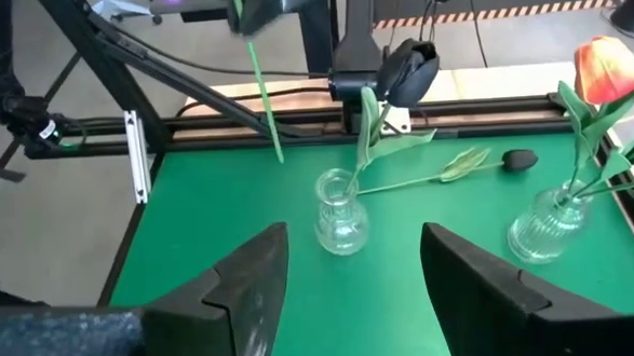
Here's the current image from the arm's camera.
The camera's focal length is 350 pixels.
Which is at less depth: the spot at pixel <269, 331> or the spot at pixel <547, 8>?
the spot at pixel <269, 331>
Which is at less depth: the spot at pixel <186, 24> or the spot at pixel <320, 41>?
the spot at pixel <320, 41>
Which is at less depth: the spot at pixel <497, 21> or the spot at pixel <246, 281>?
the spot at pixel <246, 281>
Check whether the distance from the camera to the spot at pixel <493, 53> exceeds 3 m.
no
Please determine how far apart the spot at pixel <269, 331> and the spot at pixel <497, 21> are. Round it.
approx. 2.7 m
